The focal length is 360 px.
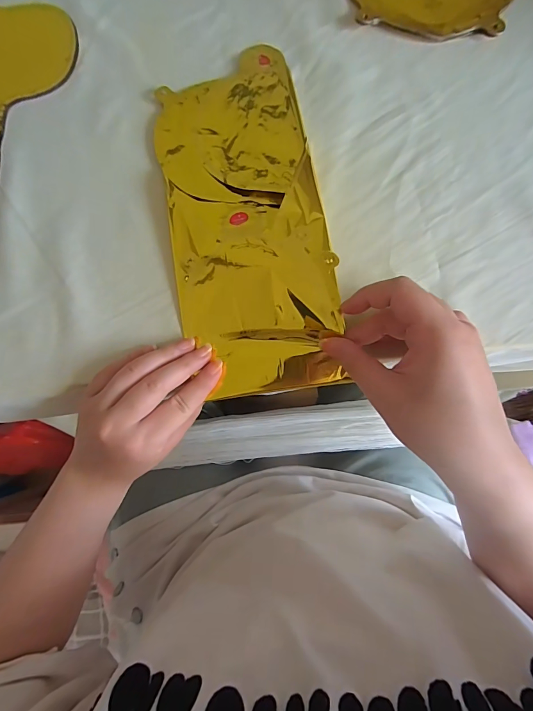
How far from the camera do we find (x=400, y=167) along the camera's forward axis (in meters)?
0.29

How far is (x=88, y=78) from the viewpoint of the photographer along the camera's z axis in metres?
0.32

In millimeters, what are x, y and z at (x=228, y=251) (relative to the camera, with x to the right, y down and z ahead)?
(-29, -79, 276)

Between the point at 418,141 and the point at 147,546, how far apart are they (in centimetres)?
51.2

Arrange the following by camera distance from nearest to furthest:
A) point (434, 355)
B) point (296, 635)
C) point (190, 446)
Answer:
1. point (434, 355)
2. point (296, 635)
3. point (190, 446)

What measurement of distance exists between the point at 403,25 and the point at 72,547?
0.53 meters

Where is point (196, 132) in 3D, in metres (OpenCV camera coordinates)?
(-0.059, -0.189, 0.306)

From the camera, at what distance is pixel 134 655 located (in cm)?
25.6

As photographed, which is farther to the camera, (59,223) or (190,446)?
(190,446)

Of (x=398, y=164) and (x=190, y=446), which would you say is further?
(x=190, y=446)

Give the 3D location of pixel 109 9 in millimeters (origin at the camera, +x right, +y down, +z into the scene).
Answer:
(-142, -314, 328)

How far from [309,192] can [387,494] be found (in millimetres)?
342

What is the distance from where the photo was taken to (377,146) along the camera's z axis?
296 millimetres

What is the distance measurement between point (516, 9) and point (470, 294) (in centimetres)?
24.5

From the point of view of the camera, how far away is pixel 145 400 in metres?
0.26

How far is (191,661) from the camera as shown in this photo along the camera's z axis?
0.25 m

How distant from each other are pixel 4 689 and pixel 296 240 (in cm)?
40.5

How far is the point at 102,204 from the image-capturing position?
0.30m

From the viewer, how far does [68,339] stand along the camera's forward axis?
290 mm

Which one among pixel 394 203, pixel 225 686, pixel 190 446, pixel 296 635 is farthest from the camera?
pixel 190 446

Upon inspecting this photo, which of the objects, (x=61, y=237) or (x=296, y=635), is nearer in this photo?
(x=296, y=635)

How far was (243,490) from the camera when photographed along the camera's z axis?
46.1cm

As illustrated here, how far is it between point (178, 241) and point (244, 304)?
0.08 m
